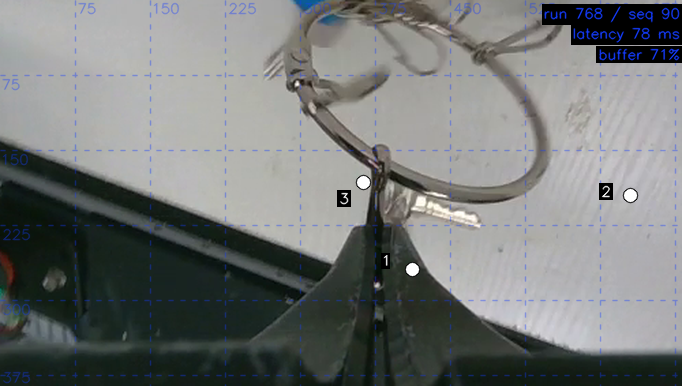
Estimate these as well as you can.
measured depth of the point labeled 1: 108mm
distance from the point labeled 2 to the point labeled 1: 165mm
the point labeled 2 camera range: 234mm
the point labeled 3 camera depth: 280mm
